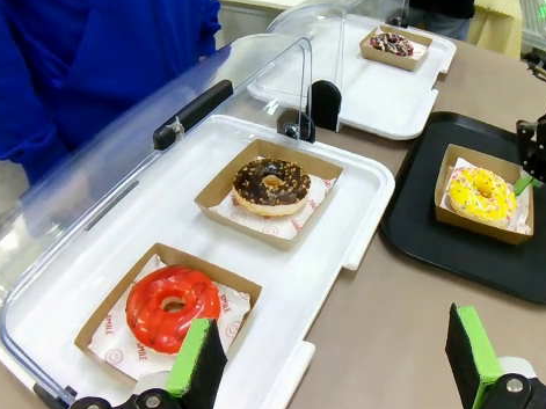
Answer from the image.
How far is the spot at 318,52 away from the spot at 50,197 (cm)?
approx. 44.1 cm
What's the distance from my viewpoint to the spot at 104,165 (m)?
approx. 0.304 m
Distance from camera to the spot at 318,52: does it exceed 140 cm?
no
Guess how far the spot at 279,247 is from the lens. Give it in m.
approx. 0.465 m
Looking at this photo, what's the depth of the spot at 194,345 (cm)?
approx. 11.8 cm
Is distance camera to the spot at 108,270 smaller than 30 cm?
no
